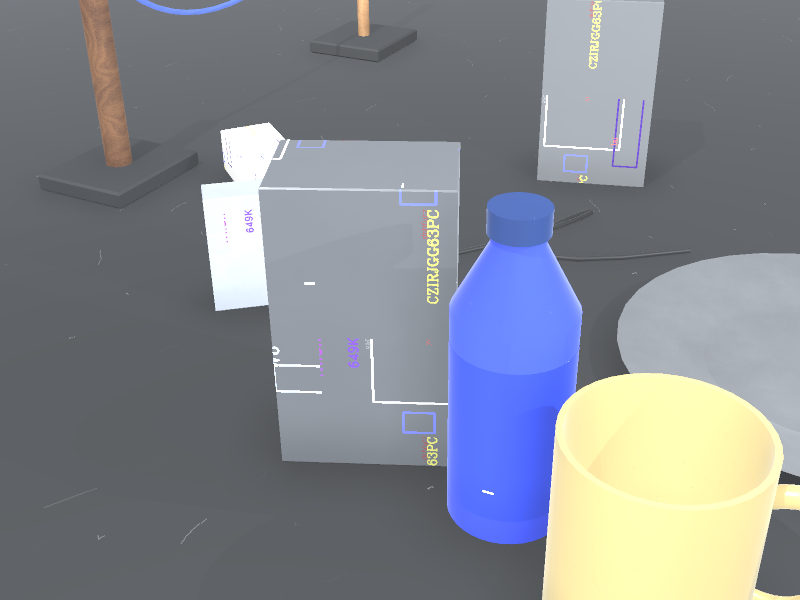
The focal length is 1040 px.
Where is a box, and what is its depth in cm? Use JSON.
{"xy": [361, 297], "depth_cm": 52.4}
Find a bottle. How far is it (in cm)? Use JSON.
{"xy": [509, 374], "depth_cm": 47.1}
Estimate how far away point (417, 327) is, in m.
0.531
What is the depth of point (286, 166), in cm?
51.9
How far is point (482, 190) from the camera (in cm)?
89.5
